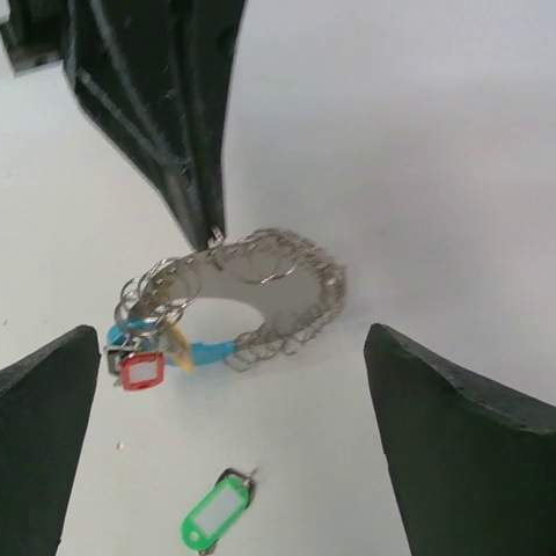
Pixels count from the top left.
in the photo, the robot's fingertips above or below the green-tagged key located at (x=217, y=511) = above
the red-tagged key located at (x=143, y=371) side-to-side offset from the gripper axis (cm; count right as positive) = -4.4
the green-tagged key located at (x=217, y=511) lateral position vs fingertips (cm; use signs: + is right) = -1.1
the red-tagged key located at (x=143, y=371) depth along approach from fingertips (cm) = 3.7
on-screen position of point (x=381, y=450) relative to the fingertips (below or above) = below
